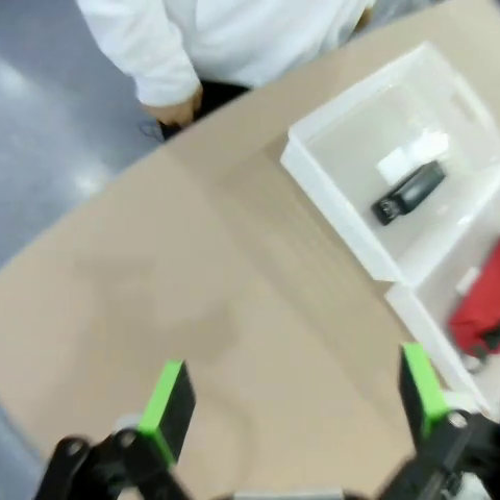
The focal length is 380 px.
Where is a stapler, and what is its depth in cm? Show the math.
Pixel: (408, 192)
Opposite edges: (400, 181), (419, 204)
Span in pixels = sqrt((419 - 400)^2 + (204 - 181)^2) = 30 px
True span ≈ 3.7 cm
Depth = focal length * true span / span in pixels = 380 * 3.7 / 30 = 46.9 cm
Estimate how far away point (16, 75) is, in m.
1.25
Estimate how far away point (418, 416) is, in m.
0.10
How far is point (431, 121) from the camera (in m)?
0.51
